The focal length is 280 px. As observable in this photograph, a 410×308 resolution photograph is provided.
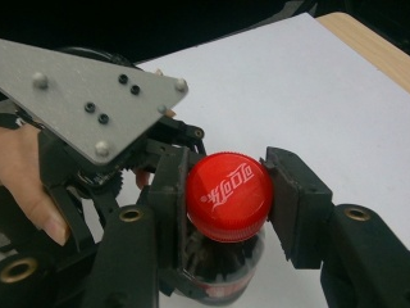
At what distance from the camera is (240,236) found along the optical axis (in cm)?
8.8

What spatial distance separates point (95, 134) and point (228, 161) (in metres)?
0.05

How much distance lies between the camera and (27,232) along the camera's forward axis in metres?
0.44

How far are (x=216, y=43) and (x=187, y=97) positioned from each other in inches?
5.72

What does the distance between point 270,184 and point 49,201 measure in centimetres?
12.8

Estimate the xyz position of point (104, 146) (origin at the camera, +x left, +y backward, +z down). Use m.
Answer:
(0.037, -0.103, -0.003)

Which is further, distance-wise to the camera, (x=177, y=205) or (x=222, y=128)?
(x=222, y=128)

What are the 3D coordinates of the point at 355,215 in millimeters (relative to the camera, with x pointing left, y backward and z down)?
(-39, -72, 16)

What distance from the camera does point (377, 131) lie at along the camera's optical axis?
372mm

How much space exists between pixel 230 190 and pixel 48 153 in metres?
0.10

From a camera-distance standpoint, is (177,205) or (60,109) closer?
(177,205)

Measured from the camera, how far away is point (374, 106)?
39.7cm

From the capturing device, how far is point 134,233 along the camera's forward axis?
0.06 meters

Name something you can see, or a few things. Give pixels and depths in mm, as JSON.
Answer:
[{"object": "red cap", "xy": [228, 195], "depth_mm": 89}]

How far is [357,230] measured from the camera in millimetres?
65

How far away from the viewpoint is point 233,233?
0.09 m

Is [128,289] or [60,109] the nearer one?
[128,289]

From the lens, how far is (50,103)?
9.9 centimetres
